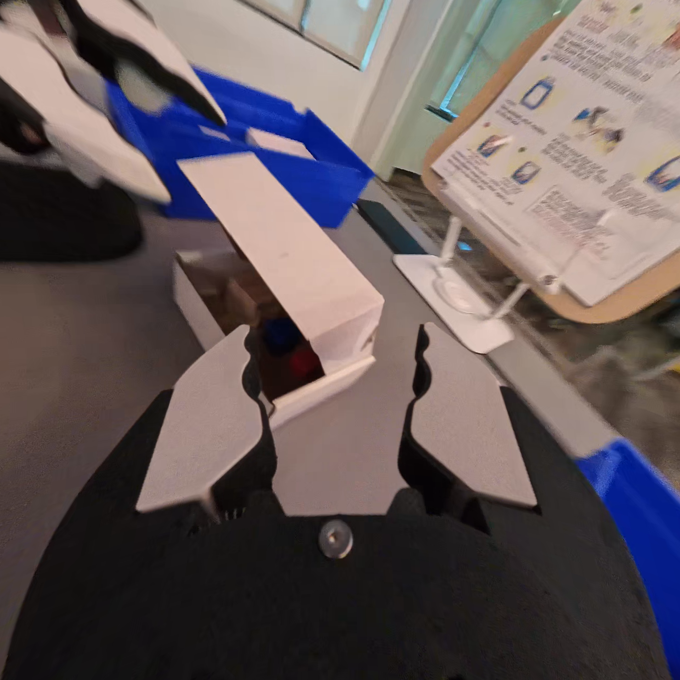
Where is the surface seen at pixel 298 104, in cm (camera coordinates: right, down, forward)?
(-39.6, -222.4, 269.1)

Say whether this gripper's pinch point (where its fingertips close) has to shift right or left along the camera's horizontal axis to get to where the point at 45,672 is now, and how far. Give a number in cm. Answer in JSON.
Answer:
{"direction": "left", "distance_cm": 4.0}

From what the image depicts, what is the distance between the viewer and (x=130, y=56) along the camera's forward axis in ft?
0.572

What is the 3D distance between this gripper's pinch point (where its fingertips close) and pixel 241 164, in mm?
137

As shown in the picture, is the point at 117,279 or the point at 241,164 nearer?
the point at 241,164

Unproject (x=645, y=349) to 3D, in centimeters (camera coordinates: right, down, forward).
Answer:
(401.9, 12.3, 375.3)

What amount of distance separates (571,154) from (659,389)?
4200mm

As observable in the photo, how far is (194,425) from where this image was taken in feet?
0.251

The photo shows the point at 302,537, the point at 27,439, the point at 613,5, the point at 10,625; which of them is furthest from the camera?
the point at 613,5

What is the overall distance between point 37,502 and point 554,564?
22.6cm

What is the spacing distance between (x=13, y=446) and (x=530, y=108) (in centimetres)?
58.2

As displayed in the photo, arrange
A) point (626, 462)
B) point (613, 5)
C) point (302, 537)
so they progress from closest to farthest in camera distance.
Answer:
point (302, 537) → point (626, 462) → point (613, 5)

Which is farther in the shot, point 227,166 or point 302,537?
point 227,166

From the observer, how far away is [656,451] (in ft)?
6.929

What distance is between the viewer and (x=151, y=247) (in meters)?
0.292

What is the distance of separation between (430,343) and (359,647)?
0.088m

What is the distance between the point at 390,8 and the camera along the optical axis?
2.532m

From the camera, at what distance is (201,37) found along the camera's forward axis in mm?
2034

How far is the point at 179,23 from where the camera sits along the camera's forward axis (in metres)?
1.932

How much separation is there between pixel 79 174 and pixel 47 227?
107mm

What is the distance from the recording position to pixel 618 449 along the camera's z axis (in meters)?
0.253

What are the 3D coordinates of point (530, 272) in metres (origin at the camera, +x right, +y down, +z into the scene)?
(0.226, -0.080, 0.339)

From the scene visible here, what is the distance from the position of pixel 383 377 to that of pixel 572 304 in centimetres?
23.6

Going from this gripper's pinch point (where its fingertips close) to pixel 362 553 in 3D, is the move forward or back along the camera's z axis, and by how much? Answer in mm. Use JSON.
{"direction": "back", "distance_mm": 97}

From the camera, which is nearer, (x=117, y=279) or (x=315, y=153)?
(x=117, y=279)

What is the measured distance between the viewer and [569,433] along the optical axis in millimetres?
413

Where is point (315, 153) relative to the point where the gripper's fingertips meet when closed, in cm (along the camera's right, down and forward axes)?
(-4.1, -32.0, 35.4)
